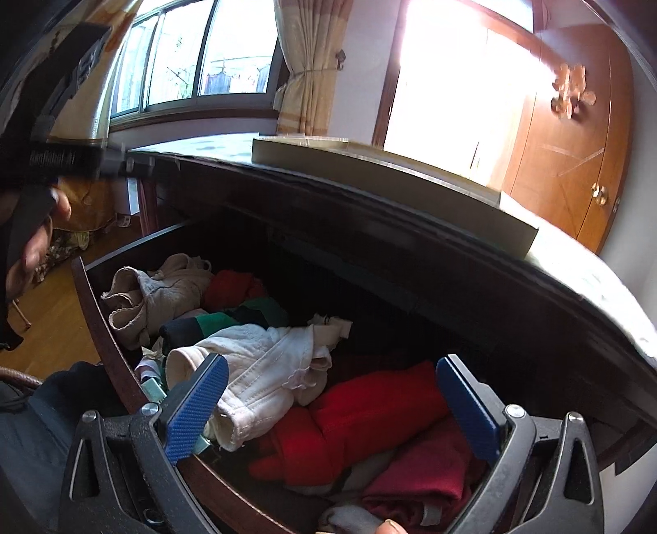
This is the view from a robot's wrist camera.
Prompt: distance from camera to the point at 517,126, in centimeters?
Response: Roughly 88.1 cm.

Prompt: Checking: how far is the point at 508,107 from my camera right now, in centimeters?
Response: I'd say 90.2 cm.

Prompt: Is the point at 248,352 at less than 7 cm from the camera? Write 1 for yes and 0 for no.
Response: 0

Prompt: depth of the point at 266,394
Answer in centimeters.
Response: It's 16.3 cm away.

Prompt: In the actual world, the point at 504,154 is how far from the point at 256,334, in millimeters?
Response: Roughly 1528 mm in a straight line.

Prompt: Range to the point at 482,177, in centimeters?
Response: Roughly 126.8 cm.

